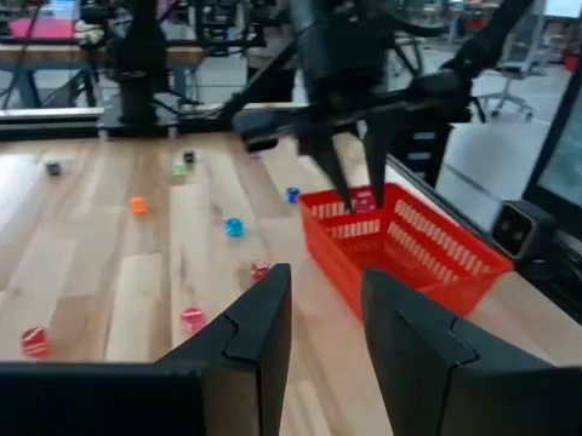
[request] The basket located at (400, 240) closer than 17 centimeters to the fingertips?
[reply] No
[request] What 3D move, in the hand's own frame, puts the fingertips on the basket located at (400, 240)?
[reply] Right: 9.8 centimeters, down: 9.6 centimeters and forward: 26.4 centimeters
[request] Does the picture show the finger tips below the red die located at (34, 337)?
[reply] No
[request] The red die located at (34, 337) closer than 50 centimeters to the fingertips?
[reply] Yes
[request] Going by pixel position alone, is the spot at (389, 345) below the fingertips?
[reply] Yes
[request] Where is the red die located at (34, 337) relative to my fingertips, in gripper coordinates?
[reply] Left: 18.8 centimeters, down: 11.2 centimeters and forward: 12.8 centimeters
